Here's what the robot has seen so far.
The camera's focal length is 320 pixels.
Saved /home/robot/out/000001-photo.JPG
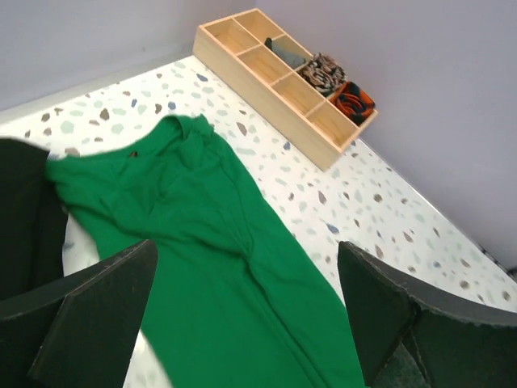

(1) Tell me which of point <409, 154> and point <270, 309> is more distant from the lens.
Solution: point <409, 154>
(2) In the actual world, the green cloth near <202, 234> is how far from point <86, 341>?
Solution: 11.2 in
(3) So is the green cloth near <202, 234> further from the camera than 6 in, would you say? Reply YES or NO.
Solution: YES
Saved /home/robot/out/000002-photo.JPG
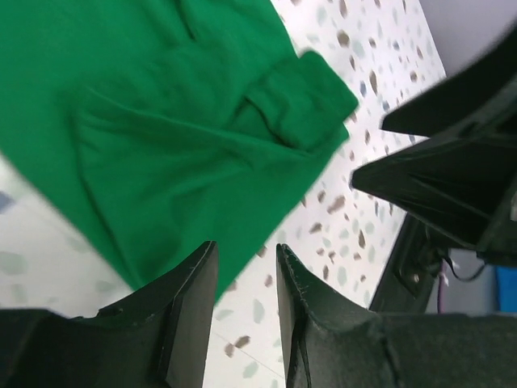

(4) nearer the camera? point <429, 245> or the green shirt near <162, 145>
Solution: the green shirt near <162, 145>
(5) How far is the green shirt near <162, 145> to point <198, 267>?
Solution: 4.2 in
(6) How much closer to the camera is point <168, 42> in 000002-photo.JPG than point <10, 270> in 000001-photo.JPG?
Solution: 2.0 in
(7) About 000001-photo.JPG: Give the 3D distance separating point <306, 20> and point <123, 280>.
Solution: 23.6 in
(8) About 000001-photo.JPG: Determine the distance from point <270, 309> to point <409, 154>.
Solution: 16.2 in
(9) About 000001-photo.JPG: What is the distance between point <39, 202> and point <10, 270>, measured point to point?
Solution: 2.7 in
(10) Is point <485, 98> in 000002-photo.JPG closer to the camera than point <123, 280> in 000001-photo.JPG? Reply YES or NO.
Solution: NO
